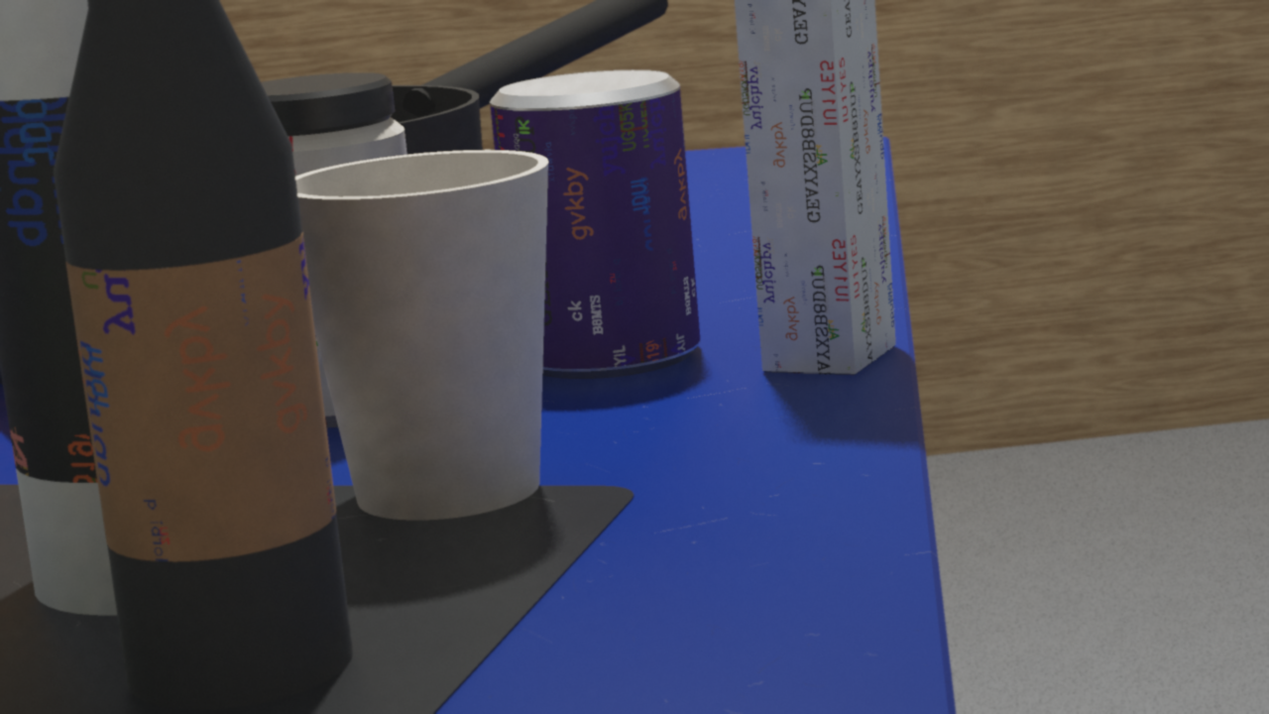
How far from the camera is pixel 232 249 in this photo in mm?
583

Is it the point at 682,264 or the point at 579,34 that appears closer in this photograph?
the point at 682,264

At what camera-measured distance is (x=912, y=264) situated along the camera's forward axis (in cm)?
346.2

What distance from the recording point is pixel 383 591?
686mm

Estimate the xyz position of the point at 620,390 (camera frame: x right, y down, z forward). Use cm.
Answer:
(-0.5, 1.3, 89.4)

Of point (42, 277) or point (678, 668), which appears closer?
point (678, 668)

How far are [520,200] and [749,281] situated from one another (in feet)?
1.133

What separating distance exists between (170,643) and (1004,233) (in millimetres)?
2945

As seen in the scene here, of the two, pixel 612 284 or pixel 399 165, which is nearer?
pixel 399 165

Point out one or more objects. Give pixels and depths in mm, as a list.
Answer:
- cup (432, 324): 728 mm

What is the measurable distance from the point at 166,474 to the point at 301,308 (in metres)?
0.054

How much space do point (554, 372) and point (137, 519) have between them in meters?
0.334

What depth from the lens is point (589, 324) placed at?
0.906 meters

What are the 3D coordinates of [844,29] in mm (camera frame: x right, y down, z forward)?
(76, -119, 865)

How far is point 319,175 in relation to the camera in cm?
77.6

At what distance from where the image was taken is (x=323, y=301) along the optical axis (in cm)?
73.9

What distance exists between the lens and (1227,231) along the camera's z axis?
3.493 m

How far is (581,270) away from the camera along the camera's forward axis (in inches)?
35.48
